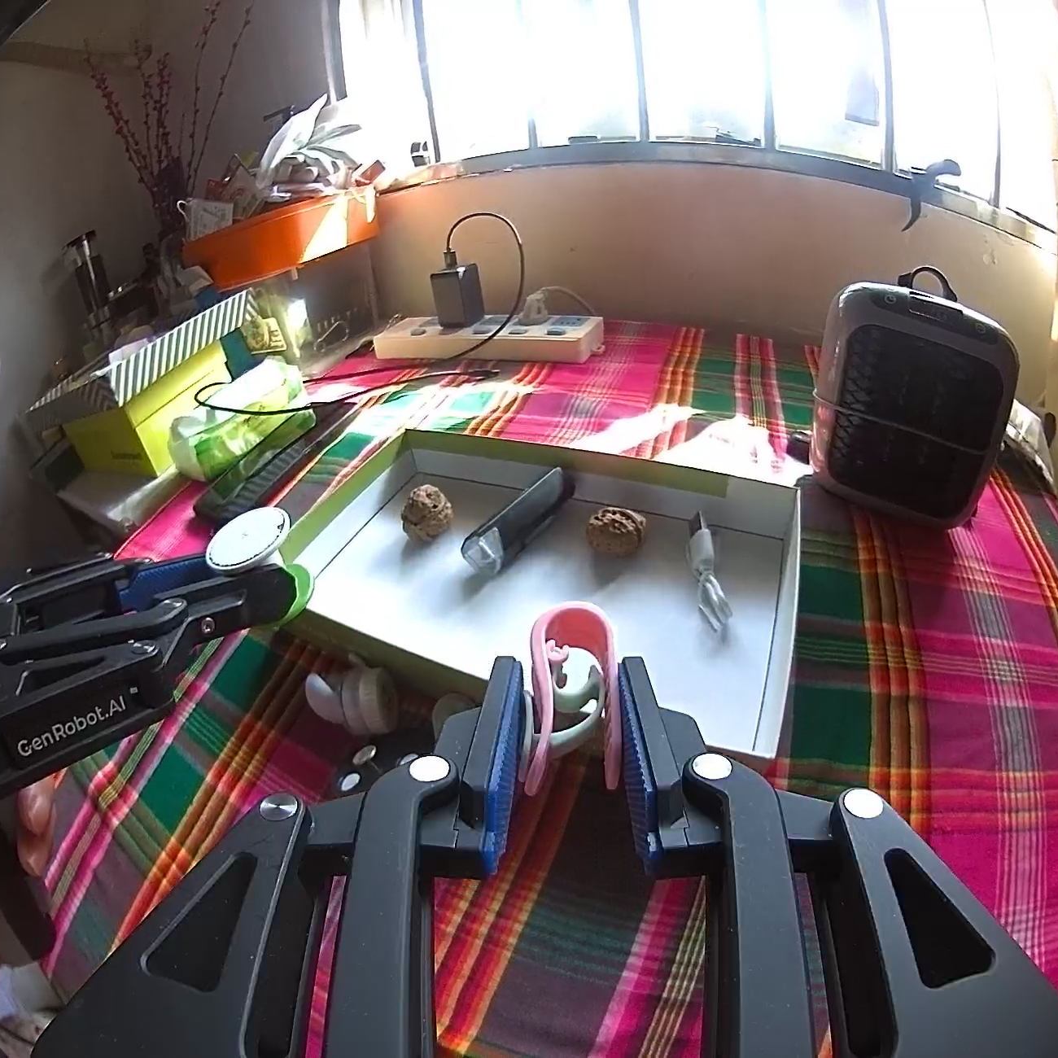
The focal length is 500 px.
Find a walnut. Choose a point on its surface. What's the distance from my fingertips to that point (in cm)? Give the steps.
Where the fingertips would meet: pixel (567, 683), depth: about 12.9 cm
Walnut: pixel (614, 531), depth: about 23.9 cm
Ahead = object depth - fingertip depth = 23.9 - 12.9 = 11.0 cm
Right of the fingertips: about 2.3 cm
Down from the fingertips: about -4.3 cm
Straight-line distance = sqrt(ahead^2 + right^2 + down^2) = sqrt(11.0^2 + 2.3^2 + (-4.3)^2) = 12.0 cm
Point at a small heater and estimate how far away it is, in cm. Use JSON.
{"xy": [916, 380], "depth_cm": 20.3}
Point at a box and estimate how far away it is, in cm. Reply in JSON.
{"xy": [405, 604], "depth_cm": 24.3}
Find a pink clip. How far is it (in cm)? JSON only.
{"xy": [582, 626], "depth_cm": 12.7}
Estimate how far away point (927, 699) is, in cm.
17.4
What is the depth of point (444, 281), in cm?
45.9
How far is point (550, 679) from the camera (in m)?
0.114
